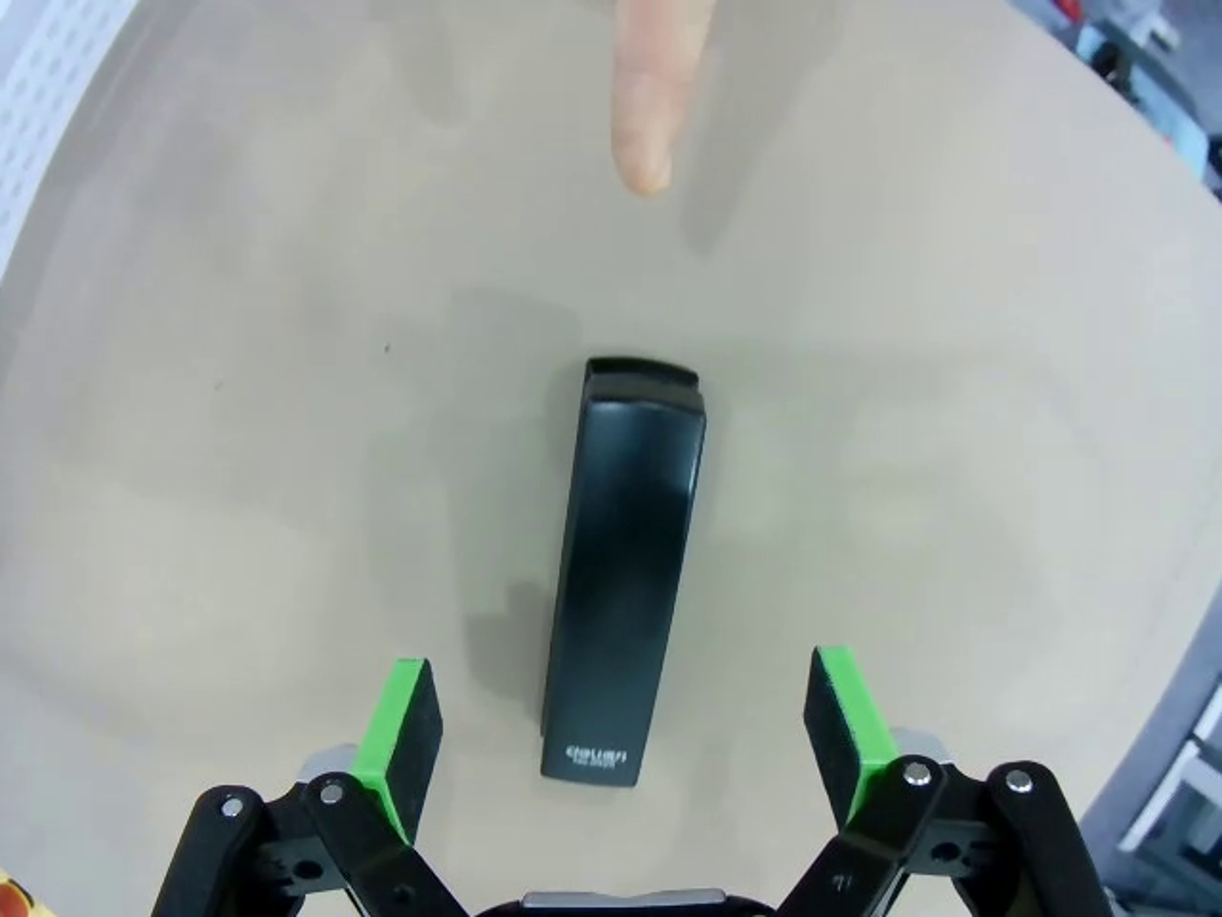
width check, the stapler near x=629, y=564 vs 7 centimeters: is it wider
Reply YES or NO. NO
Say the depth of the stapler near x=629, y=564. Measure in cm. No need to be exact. roughly 16 centimeters
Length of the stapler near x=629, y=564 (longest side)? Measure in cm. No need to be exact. roughly 12 centimeters
